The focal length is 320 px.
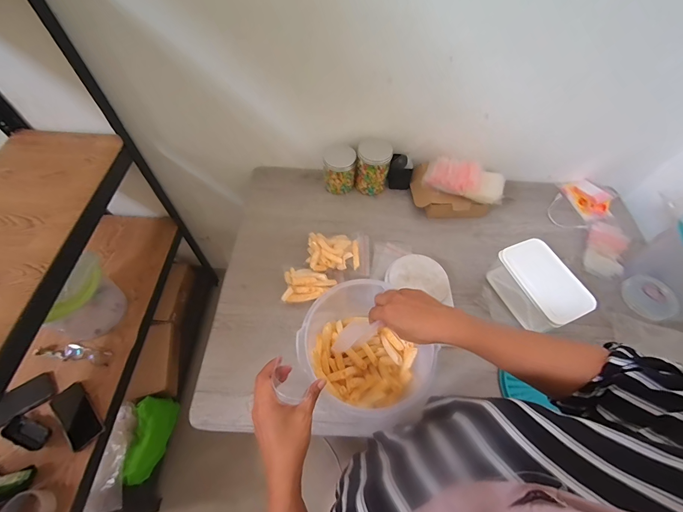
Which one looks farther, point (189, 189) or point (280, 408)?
point (189, 189)

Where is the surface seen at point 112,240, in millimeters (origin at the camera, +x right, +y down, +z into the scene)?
(-788, -53, 1103)

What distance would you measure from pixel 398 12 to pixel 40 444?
1302mm

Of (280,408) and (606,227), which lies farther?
(606,227)

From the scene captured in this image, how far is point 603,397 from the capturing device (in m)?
0.360

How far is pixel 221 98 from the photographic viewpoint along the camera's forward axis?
781 millimetres

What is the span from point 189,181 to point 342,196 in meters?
0.502

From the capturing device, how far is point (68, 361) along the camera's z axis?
2.943 ft

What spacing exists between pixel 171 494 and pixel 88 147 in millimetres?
1171

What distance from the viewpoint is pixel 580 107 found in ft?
2.345

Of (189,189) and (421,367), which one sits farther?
(189,189)

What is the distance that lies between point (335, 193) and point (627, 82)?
0.645 meters

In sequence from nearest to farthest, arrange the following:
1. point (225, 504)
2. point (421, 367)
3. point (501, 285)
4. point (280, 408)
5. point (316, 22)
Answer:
point (280, 408) → point (421, 367) → point (316, 22) → point (501, 285) → point (225, 504)

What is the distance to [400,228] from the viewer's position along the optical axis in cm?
84.6

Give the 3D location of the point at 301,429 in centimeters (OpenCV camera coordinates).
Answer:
(-5.1, 21.9, 40.5)

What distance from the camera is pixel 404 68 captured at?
719mm

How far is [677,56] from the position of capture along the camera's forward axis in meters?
0.493

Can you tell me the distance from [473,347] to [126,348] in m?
0.975

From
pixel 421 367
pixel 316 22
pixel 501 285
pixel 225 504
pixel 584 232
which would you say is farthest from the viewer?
pixel 225 504

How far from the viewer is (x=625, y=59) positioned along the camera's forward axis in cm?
56.0

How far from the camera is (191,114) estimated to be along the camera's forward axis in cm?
80.9

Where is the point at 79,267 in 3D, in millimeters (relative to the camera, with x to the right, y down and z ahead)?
(-660, 29, 807)

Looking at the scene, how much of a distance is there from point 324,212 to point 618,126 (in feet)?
2.257
